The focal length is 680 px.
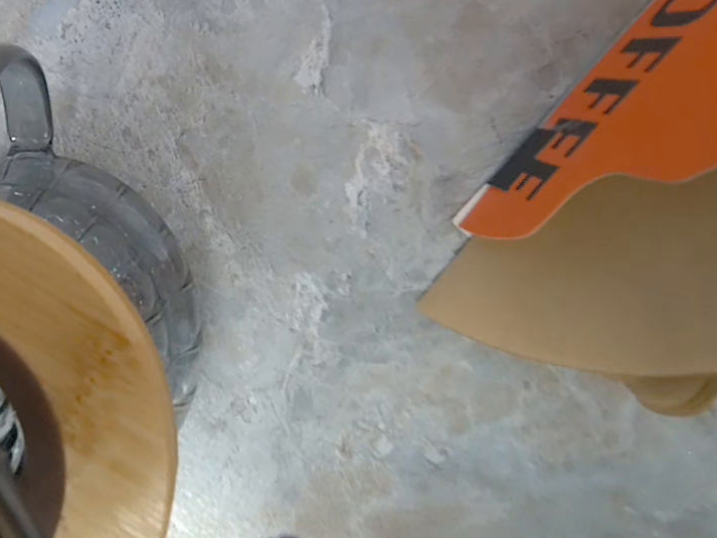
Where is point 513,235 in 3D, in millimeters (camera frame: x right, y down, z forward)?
(37, -9, 203)

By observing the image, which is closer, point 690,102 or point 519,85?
point 690,102

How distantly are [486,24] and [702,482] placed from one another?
0.149 meters

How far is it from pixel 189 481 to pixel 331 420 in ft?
0.175

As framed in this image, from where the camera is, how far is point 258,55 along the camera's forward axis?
220mm

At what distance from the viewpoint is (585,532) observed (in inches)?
10.33

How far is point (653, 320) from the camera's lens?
0.648ft

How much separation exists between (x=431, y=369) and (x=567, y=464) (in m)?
0.050

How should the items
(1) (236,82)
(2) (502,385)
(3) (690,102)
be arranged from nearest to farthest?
(3) (690,102), (1) (236,82), (2) (502,385)

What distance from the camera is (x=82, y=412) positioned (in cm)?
12.2

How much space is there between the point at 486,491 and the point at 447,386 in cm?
3.5

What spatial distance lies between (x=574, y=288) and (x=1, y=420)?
5.92 inches

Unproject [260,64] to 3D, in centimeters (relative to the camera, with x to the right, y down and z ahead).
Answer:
(-3.2, -6.3, 22.0)

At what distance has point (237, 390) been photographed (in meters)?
0.238

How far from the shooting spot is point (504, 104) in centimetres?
23.5

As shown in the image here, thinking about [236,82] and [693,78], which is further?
[236,82]

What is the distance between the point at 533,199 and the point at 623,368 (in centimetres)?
4.4

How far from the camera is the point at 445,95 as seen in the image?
0.231m

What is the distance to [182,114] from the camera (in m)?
0.219

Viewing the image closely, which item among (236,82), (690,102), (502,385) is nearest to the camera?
(690,102)

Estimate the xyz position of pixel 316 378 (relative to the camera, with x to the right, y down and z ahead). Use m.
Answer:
(-0.017, 0.034, 0.241)

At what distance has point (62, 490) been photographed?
0.406ft

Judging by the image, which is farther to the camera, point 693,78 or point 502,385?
point 502,385
